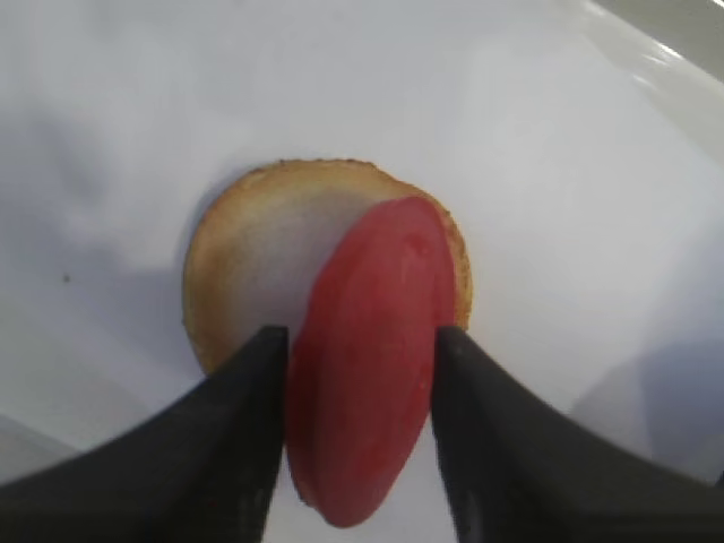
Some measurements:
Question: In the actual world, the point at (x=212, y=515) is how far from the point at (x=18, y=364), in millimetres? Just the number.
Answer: 168

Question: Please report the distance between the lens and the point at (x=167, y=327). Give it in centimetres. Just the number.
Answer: 19.8

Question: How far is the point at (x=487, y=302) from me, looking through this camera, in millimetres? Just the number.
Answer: 203

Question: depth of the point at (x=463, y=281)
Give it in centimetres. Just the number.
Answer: 18.6

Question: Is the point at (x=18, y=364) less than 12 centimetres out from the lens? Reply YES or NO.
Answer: NO

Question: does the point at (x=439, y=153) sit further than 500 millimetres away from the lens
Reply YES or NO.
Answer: NO

